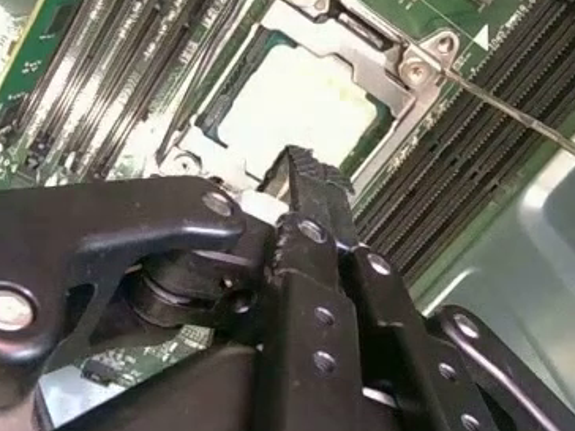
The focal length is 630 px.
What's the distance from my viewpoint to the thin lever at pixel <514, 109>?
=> 0.224 metres
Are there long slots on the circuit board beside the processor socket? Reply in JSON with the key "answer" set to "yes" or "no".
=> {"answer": "yes"}
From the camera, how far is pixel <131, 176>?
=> 0.220 metres
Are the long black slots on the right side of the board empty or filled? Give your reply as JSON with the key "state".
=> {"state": "empty"}
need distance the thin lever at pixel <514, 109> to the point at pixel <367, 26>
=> 0.063 metres
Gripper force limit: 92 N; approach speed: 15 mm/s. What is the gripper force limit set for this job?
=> 92 N
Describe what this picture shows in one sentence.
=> A black robotic gripper reaches over a green computer motherboard, with its fingertips near a bright square processor in a metal-framed socket.
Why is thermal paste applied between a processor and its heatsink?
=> It fills tiny air gaps so that heat passes more easily from the processor to the heatsink.
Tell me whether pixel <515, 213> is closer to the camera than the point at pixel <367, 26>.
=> no
